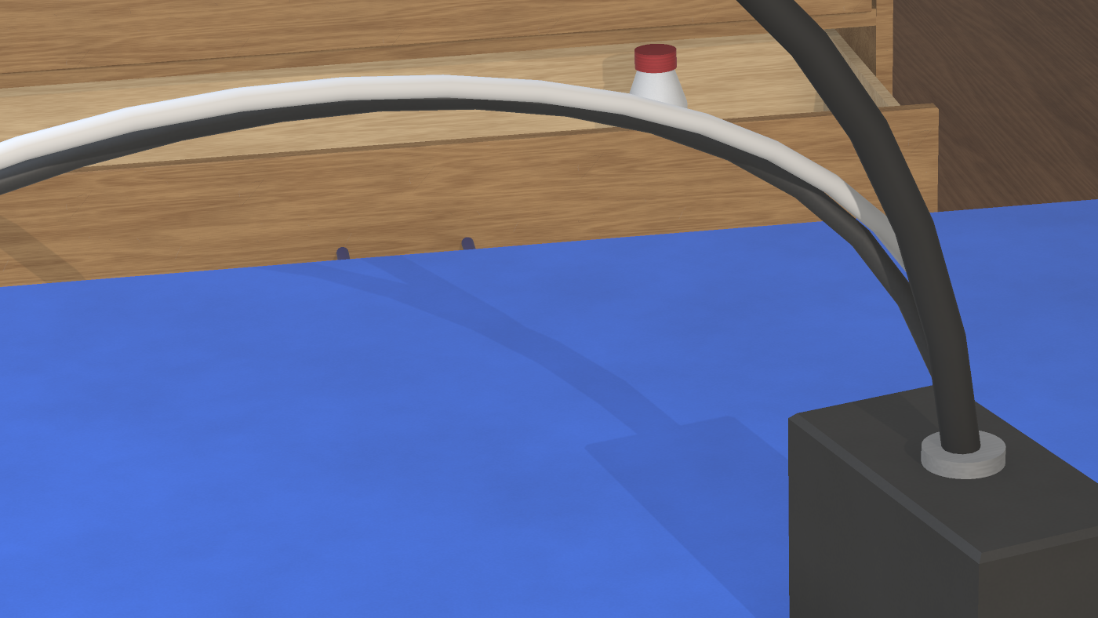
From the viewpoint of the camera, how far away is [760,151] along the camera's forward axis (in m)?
0.771

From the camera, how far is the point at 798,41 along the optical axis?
749mm

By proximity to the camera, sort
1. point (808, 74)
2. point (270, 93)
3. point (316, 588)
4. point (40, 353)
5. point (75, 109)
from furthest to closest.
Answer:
point (75, 109) > point (40, 353) > point (316, 588) > point (808, 74) > point (270, 93)

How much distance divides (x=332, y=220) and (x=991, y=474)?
106.8 centimetres

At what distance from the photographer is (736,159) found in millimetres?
788

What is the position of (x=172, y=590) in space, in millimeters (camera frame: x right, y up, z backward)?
(-124, -92, -940)

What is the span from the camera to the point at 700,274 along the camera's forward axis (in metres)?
1.199

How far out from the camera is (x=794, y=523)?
86.6 centimetres

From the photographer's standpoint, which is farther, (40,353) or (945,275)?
(40,353)

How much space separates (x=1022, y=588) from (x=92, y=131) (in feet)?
0.930

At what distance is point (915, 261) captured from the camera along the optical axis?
2.576 ft

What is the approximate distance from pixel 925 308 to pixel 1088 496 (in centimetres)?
6.9

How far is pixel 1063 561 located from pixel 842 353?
34.3cm

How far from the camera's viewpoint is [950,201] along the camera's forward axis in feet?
11.536

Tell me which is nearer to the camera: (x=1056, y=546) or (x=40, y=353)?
(x=1056, y=546)

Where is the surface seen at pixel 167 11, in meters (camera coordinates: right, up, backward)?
(-0.262, 0.204, -1.964)

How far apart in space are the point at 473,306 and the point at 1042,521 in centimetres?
43.0

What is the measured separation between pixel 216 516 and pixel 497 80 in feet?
1.053

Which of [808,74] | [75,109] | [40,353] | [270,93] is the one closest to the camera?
[270,93]

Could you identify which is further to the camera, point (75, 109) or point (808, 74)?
point (75, 109)

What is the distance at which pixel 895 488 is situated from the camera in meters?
0.804

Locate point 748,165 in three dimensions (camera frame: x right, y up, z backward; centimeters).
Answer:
(5.5, 3.9, -78.9)

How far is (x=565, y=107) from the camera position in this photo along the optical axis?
772mm
